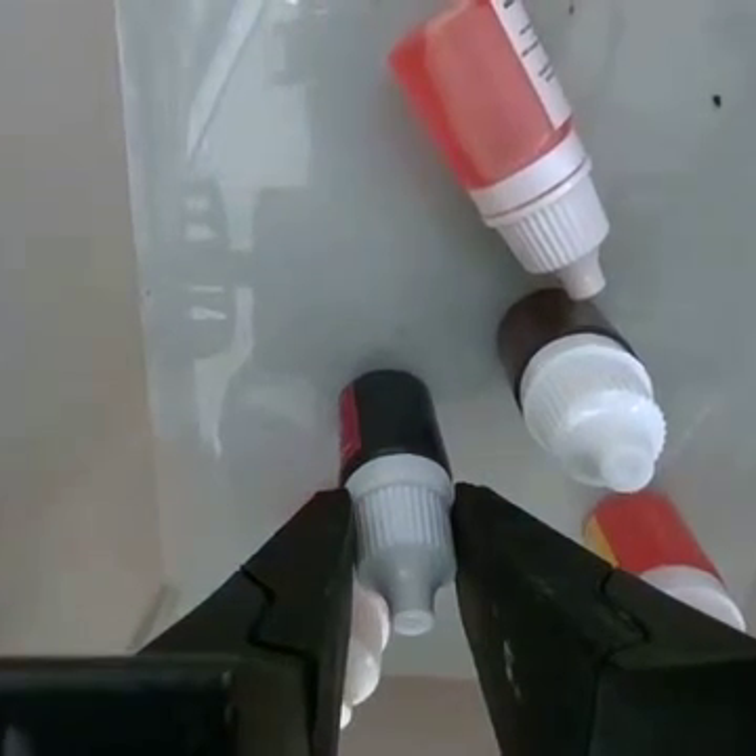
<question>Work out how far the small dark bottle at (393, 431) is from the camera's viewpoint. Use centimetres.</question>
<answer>10.6 centimetres.</answer>
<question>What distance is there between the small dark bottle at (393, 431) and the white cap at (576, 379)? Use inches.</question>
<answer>Straight line: 1.2 inches.</answer>
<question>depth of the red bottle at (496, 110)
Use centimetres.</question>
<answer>Depth: 8.9 centimetres.</answer>
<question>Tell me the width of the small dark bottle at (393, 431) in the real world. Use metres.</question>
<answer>Close to 0.014 metres.</answer>
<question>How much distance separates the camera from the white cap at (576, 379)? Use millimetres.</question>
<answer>89 millimetres.</answer>
